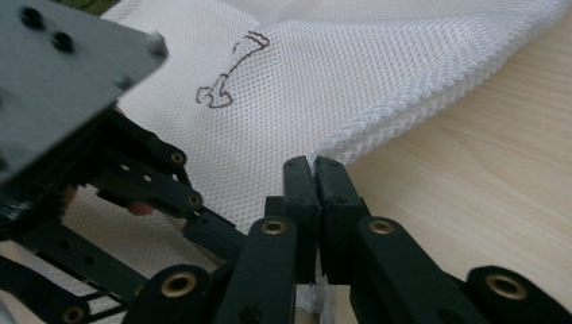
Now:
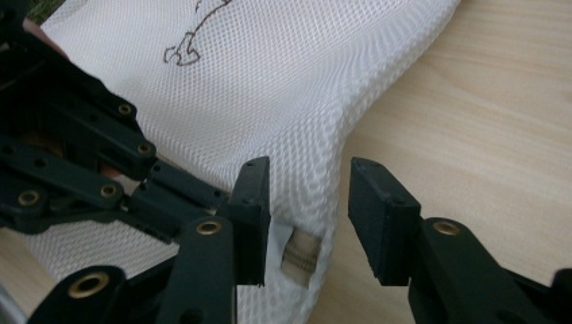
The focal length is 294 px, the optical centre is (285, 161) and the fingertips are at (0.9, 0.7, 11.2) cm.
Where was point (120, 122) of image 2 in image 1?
[170, 175]
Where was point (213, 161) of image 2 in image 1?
[239, 220]
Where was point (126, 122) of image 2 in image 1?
[175, 175]
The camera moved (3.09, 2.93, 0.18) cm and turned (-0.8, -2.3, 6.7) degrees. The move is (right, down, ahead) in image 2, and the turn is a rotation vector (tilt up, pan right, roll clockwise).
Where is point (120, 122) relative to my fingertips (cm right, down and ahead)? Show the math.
Match in image 1: (170, 175)
Lens distortion: small
Corrected for the turn = (170, 175) rotated by (0.8, 2.3, -6.7) degrees = (186, 183)
Parallax in x = 186 - 120 = 66 px
Pixels from centre = 186 - 285 = -99 px
Depth = (focal length × move right - pixels from centre × move ahead) / parallax = (294 × 3.09 - (-99) × 0.18) / 66 = (908.46 - (-17.82)) / 66 = 926.28 / 66 = 14.0 cm
Right of the camera = (x - centre x) × depth / focal length = (120 - 285) × 14.0 / 294 = -7.9 cm
Down from the camera = (y - centre y) × depth / focal length = (122 - 161) × 14.0 / 294 = -1.9 cm
From the fingertips = (right, down, depth) - fingertips = (-7.9, -1.9, 14.0) - (0.9, 0.7, 11.2) = (-8.8, -2.6, 2.8) cm
Would the fingertips close on that exact spot? no
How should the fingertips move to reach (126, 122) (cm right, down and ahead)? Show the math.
Match in image 1: (175, 175)
Lens distortion: small
Corrected for the turn = (175, 175) rotated by (0.8, 2.3, -6.7) degrees = (190, 183)
Parallax in x = 190 - 126 = 64 px
Pixels from centre = 190 - 285 = -95 px
Depth = (focal length × move right - pixels from centre × move ahead) / parallax = (294 × 3.09 - (-95) × 0.18) / 64 = (908.46 - (-17.1)) / 64 = 925.56 / 64 = 14.5 cm
Right of the camera = (x - centre x) × depth / focal length = (126 - 285) × 14.5 / 294 = -7.8 cm
Down from the camera = (y - centre y) × depth / focal length = (122 - 161) × 14.5 / 294 = -1.9 cm
From the fingertips = (right, down, depth) - fingertips = (-7.8, -1.9, 14.5) - (0.9, 0.7, 11.2) = (-8.7, -2.6, 3.3) cm
Would the fingertips close on that exact spot? no
